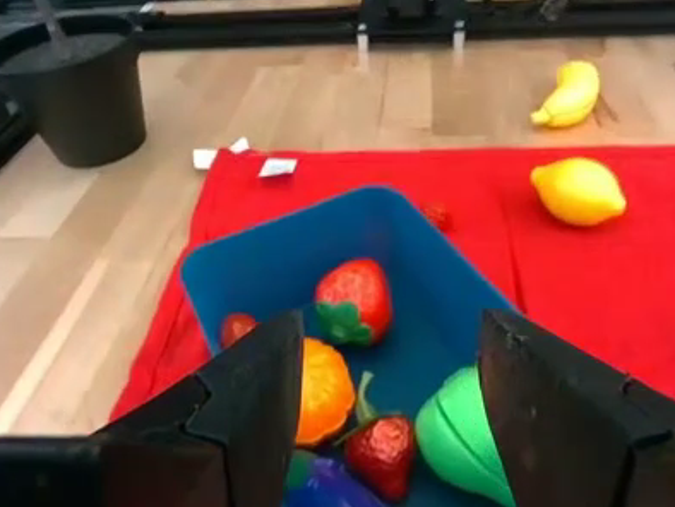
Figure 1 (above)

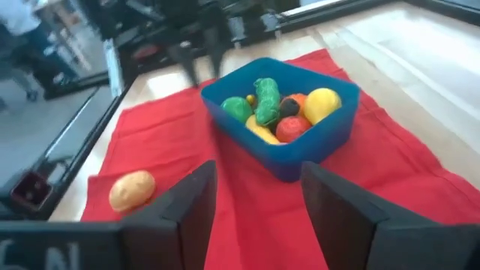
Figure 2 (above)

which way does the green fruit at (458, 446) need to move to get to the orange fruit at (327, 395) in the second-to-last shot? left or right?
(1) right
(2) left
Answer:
2
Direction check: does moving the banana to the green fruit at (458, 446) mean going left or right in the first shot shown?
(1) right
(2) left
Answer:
2
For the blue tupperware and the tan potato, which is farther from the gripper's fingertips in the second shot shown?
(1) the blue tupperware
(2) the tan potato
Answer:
2
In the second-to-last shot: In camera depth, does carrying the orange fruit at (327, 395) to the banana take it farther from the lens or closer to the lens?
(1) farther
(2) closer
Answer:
1
